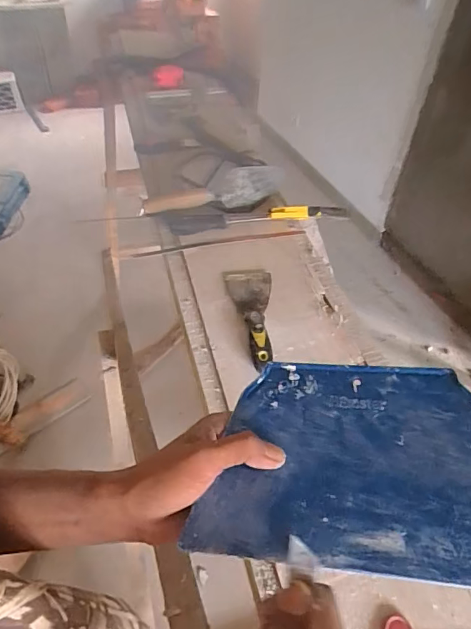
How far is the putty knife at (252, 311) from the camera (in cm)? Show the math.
Edge pixels: (251, 270), (258, 372)
Real size across the view ≈ 15.3 cm
Apparent size = √((258 − 251)² + (372 − 270)²) = 102 px
Focal length ≈ 450 px
Depth = focal length × real size / apparent size = 450 × 15.3 / 102 = 67.5 cm
